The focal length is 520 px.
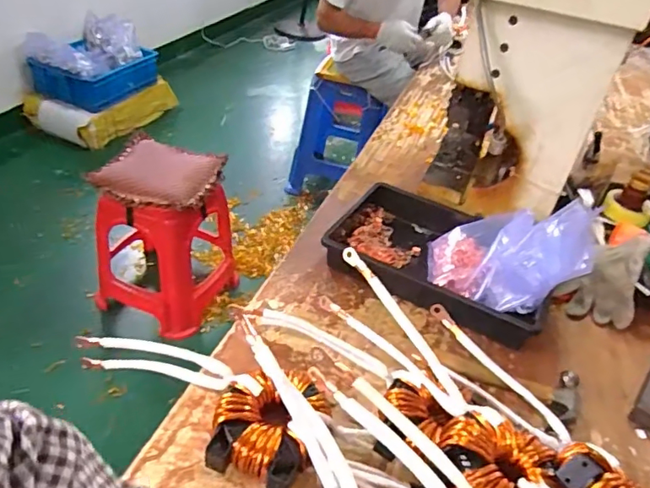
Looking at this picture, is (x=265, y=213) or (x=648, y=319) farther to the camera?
(x=265, y=213)

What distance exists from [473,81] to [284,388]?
0.595 meters

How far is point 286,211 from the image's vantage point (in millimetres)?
2119

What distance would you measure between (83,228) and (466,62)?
4.978 feet

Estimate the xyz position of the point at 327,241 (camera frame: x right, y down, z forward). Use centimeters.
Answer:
(0.3, -0.5, 85.7)

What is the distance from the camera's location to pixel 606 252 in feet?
2.961

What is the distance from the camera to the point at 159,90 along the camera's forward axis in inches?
97.90

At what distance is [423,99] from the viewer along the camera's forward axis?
1.523 meters

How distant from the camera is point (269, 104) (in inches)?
109.66

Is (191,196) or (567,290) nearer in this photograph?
(567,290)

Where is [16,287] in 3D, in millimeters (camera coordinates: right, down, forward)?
(-995, 140, 1691)

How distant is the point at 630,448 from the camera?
0.684 metres

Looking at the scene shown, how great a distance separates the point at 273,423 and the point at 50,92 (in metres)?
2.175

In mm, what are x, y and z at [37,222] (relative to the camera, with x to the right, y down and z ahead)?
(-1026, -77, 1872)

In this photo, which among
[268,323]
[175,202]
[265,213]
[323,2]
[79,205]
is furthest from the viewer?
[265,213]

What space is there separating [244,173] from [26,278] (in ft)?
3.309

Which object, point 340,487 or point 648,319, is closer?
point 340,487

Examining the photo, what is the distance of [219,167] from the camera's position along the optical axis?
4.975 feet

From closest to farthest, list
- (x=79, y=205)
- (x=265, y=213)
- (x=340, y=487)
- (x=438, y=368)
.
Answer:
(x=340, y=487), (x=438, y=368), (x=79, y=205), (x=265, y=213)

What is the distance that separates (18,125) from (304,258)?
1906 mm

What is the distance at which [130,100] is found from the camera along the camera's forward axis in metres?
2.373

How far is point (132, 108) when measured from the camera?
2376mm

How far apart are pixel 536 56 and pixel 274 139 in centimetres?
189.3
